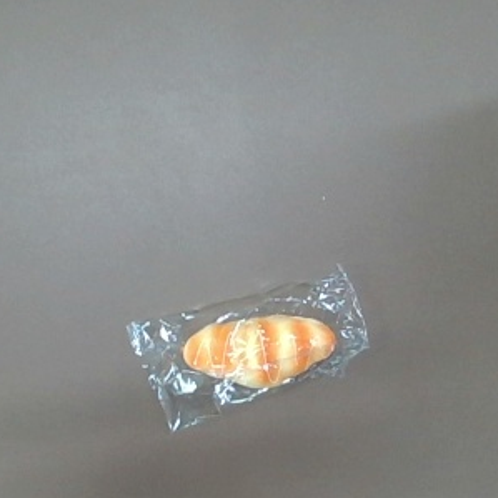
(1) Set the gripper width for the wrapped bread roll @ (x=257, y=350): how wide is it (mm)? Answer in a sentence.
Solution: The wrapped bread roll @ (x=257, y=350) has a width of 64mm.
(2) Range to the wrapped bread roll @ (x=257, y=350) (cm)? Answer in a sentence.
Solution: The estimated depth of the wrapped bread roll @ (x=257, y=350) from the camera is 55.8cm.
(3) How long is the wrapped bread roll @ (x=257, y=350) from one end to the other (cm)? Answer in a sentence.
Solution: The estimated length of the wrapped bread roll @ (x=257, y=350) is 13.1cm.
